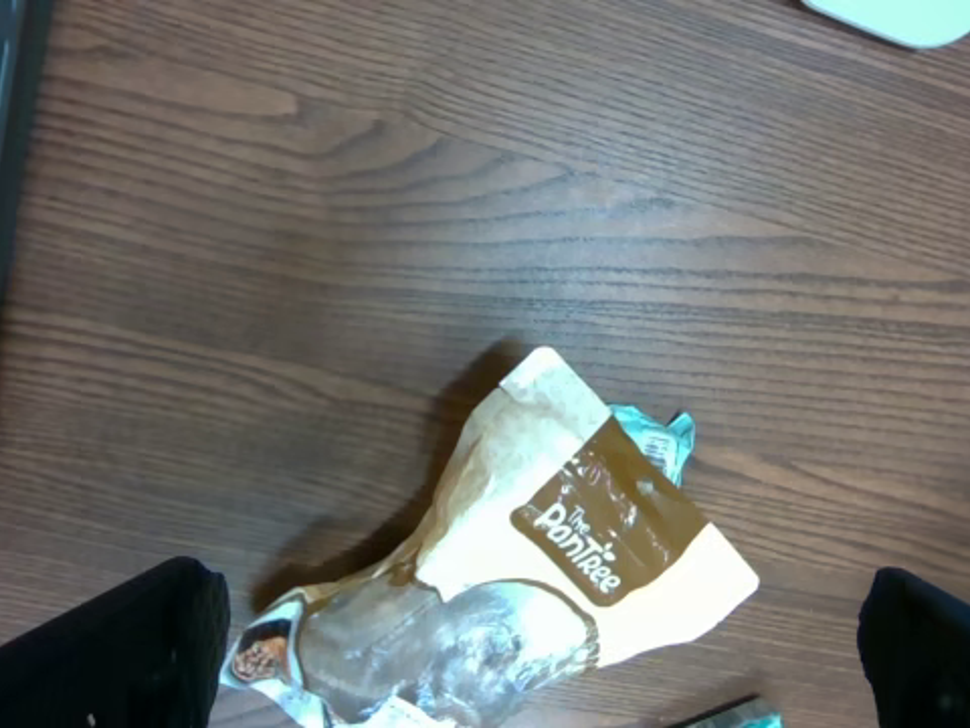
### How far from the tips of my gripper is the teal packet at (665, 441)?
around 0.245 meters

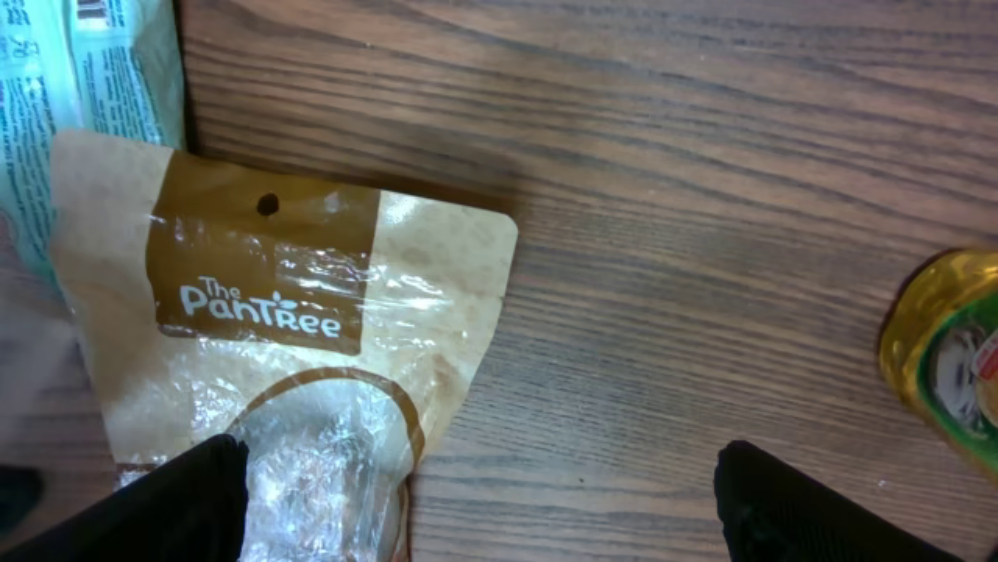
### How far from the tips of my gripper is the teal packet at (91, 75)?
around 0.174 meters

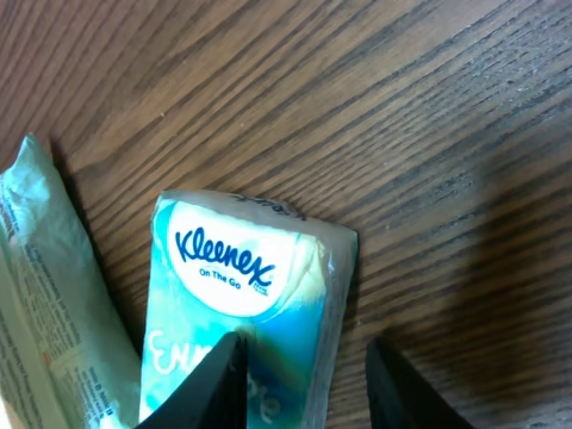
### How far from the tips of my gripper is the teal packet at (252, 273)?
around 0.026 meters

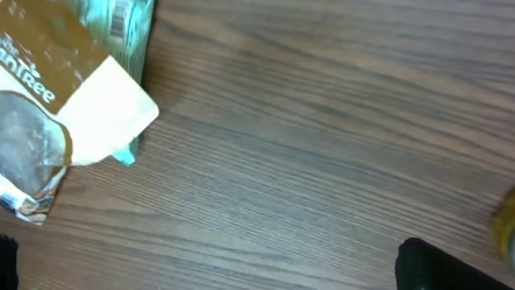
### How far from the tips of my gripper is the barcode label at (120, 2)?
around 0.199 meters

